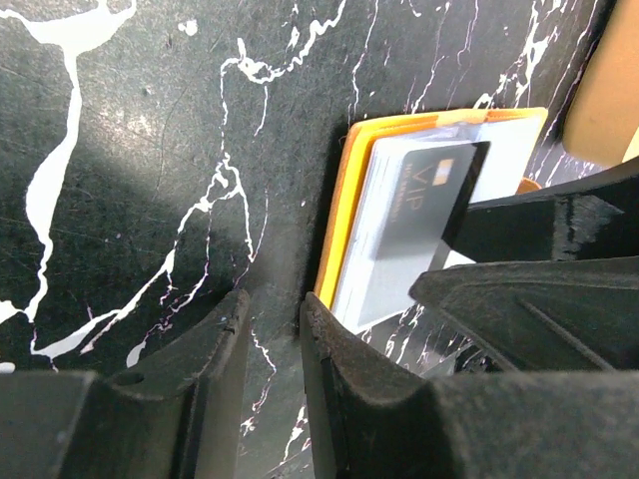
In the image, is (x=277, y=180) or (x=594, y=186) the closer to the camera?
(x=277, y=180)

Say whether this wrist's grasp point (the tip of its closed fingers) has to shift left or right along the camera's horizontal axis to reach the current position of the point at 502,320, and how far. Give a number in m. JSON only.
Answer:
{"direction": "right", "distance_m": 0.081}

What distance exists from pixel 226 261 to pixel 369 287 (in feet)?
0.24

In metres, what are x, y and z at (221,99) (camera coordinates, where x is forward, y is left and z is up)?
(0.107, 0.025, 0.035)

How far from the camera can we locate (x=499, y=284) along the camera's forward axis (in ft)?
0.50

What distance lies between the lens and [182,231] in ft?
0.38

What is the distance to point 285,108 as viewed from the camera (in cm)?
12.5

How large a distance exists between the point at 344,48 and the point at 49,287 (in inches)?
4.14

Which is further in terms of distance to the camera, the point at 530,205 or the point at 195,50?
the point at 530,205

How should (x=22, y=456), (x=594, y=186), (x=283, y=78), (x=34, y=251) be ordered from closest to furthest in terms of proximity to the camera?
(x=22, y=456), (x=34, y=251), (x=283, y=78), (x=594, y=186)

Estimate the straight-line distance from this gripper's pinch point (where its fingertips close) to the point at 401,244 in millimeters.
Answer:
67

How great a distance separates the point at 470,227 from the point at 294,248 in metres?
0.10

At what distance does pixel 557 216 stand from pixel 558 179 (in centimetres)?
22.4

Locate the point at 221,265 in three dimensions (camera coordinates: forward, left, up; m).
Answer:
(0.135, 0.031, -0.008)

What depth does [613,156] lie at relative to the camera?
0.30 metres

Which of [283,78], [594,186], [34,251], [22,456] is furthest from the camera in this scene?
[594,186]

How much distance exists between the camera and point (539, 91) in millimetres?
264

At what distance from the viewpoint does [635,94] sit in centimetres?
28.1

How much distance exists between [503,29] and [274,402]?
0.654 feet

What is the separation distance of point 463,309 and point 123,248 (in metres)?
0.12

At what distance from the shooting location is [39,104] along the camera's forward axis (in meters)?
0.08

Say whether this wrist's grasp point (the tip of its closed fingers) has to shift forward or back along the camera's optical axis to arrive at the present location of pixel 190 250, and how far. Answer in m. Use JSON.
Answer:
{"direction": "back", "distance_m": 0.026}

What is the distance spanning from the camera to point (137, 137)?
0.313 feet

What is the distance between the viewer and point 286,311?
174 mm

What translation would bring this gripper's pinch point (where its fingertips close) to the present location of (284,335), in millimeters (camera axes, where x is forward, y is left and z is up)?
(34, -1, -22)

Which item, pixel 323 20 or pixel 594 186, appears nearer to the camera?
pixel 323 20

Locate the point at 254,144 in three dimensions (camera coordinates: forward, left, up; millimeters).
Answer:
(122, 19, 27)
